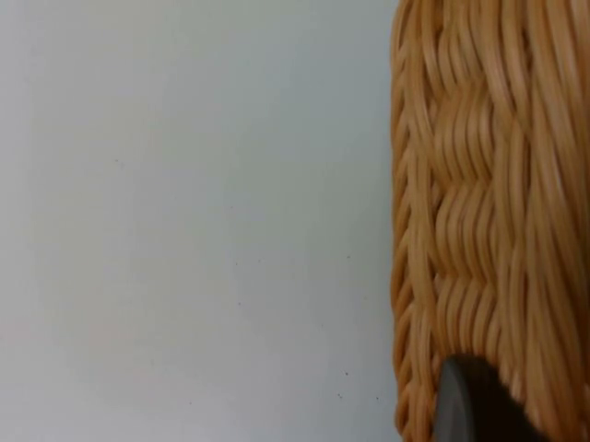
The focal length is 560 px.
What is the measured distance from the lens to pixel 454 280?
0.382 feet

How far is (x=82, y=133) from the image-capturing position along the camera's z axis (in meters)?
0.183

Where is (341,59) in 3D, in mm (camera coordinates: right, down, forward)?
(17, -70, 230)

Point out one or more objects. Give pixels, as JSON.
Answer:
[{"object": "basket", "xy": [489, 212]}]

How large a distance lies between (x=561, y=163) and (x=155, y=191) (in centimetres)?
14.2

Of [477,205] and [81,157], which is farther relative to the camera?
[81,157]

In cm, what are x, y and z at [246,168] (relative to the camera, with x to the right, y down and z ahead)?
(-1.9, -2.3, 20.8)

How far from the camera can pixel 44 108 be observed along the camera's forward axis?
0.584 feet

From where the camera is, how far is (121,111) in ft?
0.619

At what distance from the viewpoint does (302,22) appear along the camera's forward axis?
22.3 cm

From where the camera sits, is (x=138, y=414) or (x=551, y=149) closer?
(x=551, y=149)

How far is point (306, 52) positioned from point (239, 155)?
0.051 meters

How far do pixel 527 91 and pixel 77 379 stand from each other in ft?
0.512

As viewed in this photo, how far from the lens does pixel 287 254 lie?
0.213 metres

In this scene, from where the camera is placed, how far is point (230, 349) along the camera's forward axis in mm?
203

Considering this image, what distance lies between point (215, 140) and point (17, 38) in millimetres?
68

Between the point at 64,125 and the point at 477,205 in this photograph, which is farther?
the point at 64,125

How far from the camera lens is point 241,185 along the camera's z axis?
207mm
